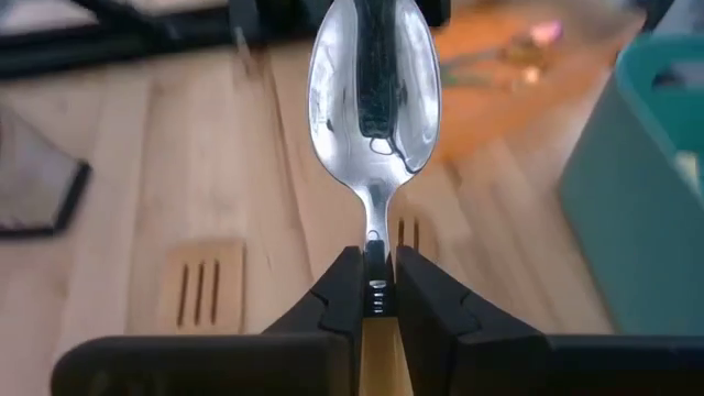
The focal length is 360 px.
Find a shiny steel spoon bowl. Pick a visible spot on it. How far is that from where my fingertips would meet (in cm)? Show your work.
Where the fingertips would meet: at (383, 260), depth ~ 10.9 cm
Shiny steel spoon bowl: at (375, 70), depth ~ 10.7 cm
Ahead = object depth - fingertip depth = 10.7 - 10.9 = -0.2 cm
Right of the fingertips ~ -0.3 cm
Down from the fingertips ~ -5.7 cm
Distance = sqrt(ahead**2 + right**2 + down**2) = sqrt((-0.2)**2 + (-0.3)**2 + (-5.7)**2) = 5.7 cm
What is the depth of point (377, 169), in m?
0.11
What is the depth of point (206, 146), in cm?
34.5
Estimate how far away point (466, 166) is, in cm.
32.7
